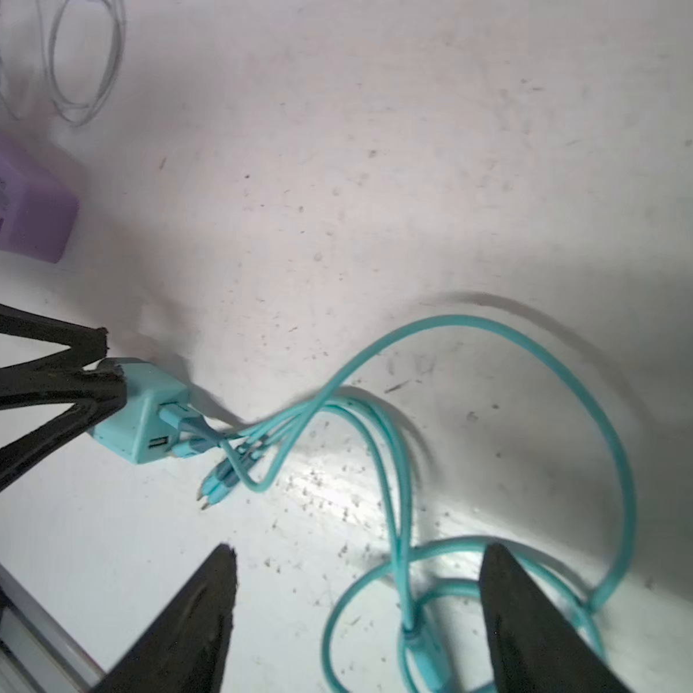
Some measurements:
(1) how far forward along the approach axis is the purple power strip relative to the finger tips
Roughly is fine.
Solution: 0.19 m
(2) Relative to where the hand is now, is the purple power strip left or right?
Solution: left
(3) Point the gripper at the purple power strip: going by the camera picture, up or down?
Solution: up
